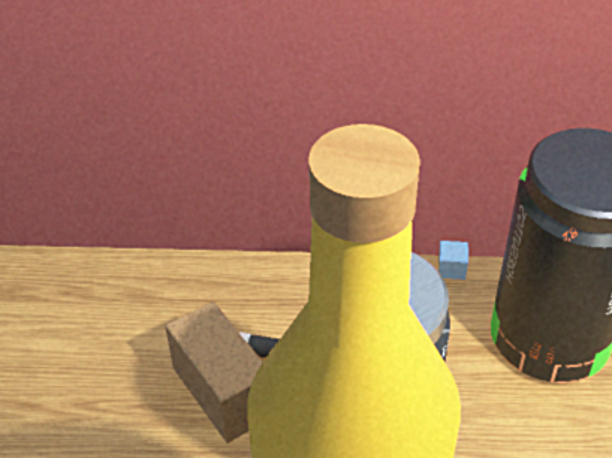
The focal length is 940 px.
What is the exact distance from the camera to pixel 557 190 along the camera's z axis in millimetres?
471

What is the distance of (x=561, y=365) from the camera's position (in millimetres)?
543

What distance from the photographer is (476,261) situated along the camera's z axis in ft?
2.08

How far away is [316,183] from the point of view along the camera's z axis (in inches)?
9.81

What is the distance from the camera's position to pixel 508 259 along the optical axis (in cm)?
52.8

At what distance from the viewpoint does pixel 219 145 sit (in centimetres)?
99.5

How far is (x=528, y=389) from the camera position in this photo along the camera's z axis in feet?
1.83

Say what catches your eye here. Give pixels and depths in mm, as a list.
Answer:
- box (214, 367): 523 mm
- block (454, 259): 609 mm
- jar (573, 252): 477 mm

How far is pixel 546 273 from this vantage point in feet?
1.63
